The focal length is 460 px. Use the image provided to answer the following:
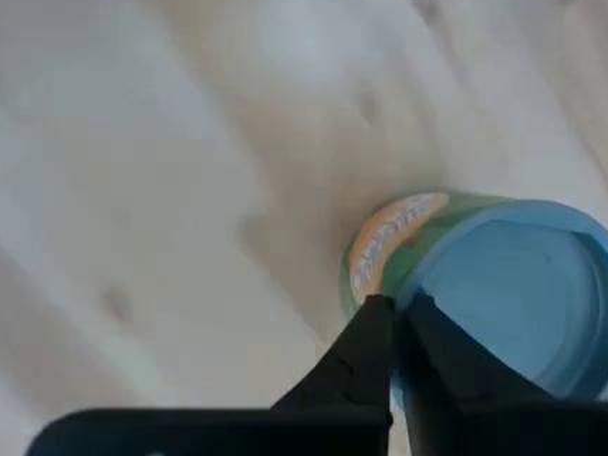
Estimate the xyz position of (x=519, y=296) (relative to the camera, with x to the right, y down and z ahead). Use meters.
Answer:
(0.060, 0.019, 0.122)

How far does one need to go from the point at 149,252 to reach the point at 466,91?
0.134 metres

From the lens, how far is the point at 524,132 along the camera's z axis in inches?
6.88

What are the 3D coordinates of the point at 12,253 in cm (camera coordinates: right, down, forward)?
(-10.4, 0.9, 17.1)

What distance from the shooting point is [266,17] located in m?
0.158

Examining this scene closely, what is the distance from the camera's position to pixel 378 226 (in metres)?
0.141

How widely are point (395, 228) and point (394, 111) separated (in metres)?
0.059

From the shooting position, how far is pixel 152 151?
0.166m

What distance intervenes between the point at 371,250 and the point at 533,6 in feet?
0.373

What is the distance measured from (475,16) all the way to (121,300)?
169 mm

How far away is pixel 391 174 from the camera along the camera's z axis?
17.5 cm

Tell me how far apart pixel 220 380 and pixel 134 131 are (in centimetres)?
10.4

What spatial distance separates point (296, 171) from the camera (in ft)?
0.564

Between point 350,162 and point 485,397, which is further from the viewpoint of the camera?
point 350,162

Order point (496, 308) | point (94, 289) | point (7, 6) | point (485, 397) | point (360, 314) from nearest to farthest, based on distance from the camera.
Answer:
point (485, 397), point (360, 314), point (496, 308), point (7, 6), point (94, 289)

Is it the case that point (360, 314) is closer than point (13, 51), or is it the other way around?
point (360, 314)

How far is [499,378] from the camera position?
62 mm

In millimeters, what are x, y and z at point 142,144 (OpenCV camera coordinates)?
(-56, -29, 165)

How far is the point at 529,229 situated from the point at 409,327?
57 millimetres

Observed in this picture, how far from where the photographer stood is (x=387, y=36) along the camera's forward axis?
0.531 feet

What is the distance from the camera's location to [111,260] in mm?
175

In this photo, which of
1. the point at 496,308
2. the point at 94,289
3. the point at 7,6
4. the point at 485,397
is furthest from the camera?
the point at 94,289

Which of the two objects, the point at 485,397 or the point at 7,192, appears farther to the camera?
the point at 7,192
